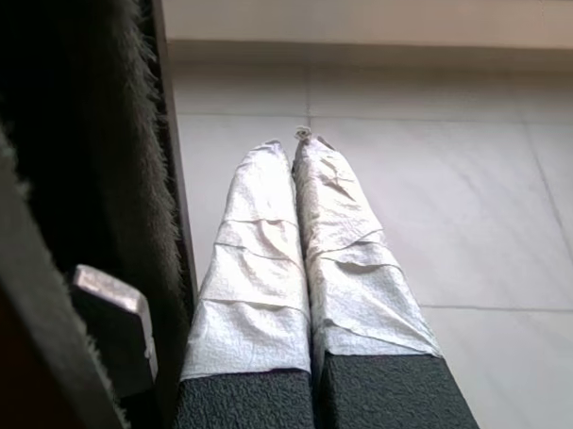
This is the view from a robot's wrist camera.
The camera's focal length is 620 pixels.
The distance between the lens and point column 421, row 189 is 1.54 m.
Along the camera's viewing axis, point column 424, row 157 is 1.61 m out.
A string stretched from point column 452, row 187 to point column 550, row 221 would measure 0.24 m.
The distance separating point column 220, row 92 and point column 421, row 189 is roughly 0.62 m.
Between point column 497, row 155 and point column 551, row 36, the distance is 0.43 m.
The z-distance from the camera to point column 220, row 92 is 1.72 m.
